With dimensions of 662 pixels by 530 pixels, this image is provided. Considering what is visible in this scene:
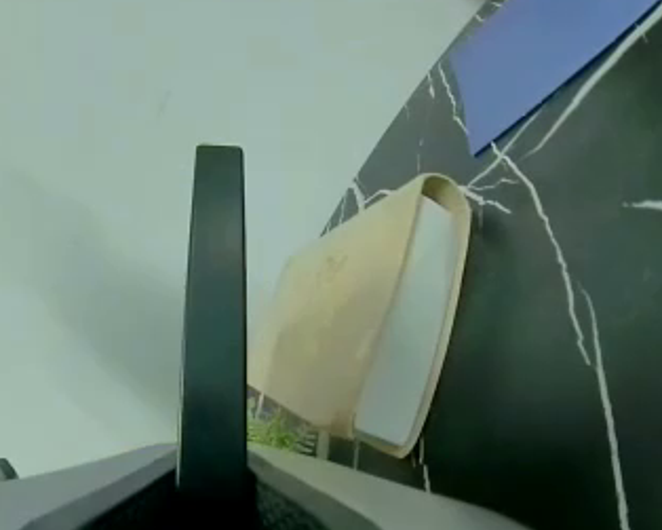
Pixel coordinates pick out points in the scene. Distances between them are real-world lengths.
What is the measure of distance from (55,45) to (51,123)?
5.24 inches

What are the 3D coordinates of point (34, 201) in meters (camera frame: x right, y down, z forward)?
(-0.507, -0.123, 0.395)

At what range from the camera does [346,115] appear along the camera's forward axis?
47.1cm

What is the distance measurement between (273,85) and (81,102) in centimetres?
30.8

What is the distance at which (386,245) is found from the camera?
19.5 centimetres

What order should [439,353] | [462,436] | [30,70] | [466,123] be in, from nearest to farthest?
1. [462,436]
2. [439,353]
3. [466,123]
4. [30,70]

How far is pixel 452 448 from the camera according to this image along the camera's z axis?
0.14 meters

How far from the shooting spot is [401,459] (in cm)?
15.9

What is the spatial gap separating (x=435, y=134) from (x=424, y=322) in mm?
195

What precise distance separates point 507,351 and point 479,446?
0.04 m

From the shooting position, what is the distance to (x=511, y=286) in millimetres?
164

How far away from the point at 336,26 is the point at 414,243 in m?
0.41

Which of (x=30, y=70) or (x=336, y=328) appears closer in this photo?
(x=336, y=328)

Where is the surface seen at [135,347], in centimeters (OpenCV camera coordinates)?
(-37.4, 16.6, 53.3)

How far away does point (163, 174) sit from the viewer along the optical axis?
0.44 m

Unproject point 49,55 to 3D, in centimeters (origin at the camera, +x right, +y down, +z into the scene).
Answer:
(-41.6, -35.7, 32.6)

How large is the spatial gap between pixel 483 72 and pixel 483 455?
272mm

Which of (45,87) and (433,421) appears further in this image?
(45,87)

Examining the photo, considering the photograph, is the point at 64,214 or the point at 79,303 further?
the point at 79,303

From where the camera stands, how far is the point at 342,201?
1.509 feet

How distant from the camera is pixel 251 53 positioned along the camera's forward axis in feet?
1.35

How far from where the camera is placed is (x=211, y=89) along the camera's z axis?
416 millimetres

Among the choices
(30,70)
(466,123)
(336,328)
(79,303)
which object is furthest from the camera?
(79,303)
